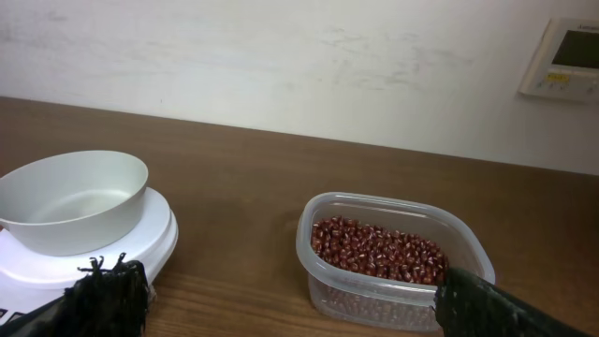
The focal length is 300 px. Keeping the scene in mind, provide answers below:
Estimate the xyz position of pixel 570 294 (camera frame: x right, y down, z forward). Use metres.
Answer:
(0.297, 0.137, 0.327)

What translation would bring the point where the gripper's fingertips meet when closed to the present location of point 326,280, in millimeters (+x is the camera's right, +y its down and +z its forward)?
(22, 49, 132)

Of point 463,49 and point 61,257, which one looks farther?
point 463,49

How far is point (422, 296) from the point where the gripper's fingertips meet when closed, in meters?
0.164

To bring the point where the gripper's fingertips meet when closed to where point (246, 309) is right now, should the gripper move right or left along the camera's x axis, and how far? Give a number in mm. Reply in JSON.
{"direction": "left", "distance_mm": 45}

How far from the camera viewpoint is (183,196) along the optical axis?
0.409m

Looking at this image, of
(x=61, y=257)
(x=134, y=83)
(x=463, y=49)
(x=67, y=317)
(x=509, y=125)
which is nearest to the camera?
(x=67, y=317)

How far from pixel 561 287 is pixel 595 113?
0.405m

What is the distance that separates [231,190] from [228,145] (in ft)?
0.478

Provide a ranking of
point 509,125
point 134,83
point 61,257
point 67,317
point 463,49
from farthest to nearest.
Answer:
point 134,83 → point 509,125 → point 463,49 → point 61,257 → point 67,317

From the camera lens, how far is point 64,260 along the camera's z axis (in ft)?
0.820

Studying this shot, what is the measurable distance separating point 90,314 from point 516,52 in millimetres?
661

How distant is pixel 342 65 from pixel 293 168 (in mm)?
217

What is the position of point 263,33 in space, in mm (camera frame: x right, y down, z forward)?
(-60, -243, 547)

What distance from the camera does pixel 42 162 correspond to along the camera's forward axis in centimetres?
29.3

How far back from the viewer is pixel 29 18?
577 mm

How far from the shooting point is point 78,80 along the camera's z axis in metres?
0.626

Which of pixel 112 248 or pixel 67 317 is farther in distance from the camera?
pixel 112 248

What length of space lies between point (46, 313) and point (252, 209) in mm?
341

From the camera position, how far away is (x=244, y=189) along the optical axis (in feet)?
1.445

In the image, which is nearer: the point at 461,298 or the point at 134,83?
the point at 461,298

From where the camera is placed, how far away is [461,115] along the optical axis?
1.897 feet

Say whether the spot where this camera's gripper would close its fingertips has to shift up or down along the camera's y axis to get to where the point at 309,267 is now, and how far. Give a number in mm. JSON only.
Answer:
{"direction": "down", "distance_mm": 42}

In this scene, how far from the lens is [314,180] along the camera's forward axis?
481 mm

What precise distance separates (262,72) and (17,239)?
0.443m

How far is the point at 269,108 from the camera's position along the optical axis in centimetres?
61.2

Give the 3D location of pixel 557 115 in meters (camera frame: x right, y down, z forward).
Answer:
(0.484, -0.097, 0.559)
